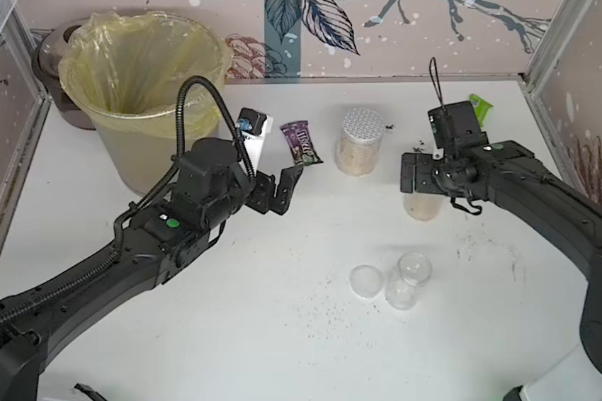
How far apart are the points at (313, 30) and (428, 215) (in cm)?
48.0
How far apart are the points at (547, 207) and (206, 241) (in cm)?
39.1
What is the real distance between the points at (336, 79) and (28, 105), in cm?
75.2
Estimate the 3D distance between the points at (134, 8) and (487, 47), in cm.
81.9
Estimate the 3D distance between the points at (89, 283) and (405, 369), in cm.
56.1
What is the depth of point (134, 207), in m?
0.643
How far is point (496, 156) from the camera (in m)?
0.656
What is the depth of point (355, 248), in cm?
96.5
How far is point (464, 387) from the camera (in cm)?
81.4
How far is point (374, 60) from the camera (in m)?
1.236
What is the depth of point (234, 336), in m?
0.866
